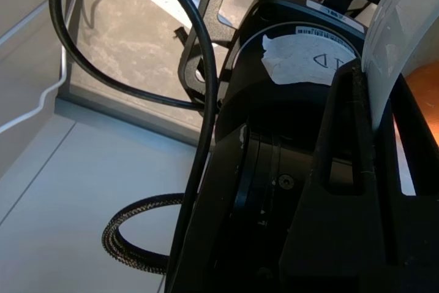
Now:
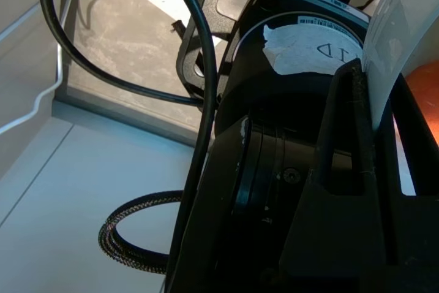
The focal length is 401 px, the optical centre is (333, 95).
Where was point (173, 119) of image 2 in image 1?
[174, 118]
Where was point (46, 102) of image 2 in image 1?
[50, 99]
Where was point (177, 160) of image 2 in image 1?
[178, 160]
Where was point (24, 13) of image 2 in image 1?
[32, 11]
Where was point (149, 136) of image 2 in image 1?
[150, 135]
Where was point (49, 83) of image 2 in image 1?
[53, 80]
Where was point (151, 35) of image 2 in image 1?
[153, 34]
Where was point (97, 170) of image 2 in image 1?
[98, 167]
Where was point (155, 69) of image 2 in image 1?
[157, 68]
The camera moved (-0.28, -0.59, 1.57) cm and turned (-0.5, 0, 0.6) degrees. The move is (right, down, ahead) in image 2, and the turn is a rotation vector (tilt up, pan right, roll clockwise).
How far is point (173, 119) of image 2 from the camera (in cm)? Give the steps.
In image 1: (174, 118)
Lens distortion: small
With the camera's turn undone = (174, 118) rotated by (0.5, 0, -0.6) degrees = (174, 116)
Parallax in y = 116 - 119 = -3 px, too small to triangulate
Estimated depth ~ 108.0 cm
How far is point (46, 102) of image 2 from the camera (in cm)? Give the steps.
In image 1: (50, 99)
Lens distortion: small
With the camera's turn undone = (50, 99) rotated by (0.5, 0, -0.6) degrees = (50, 98)
Parallax in x = 50 - 46 = 4 px, too small to triangulate
Estimated depth ~ 86.9 cm
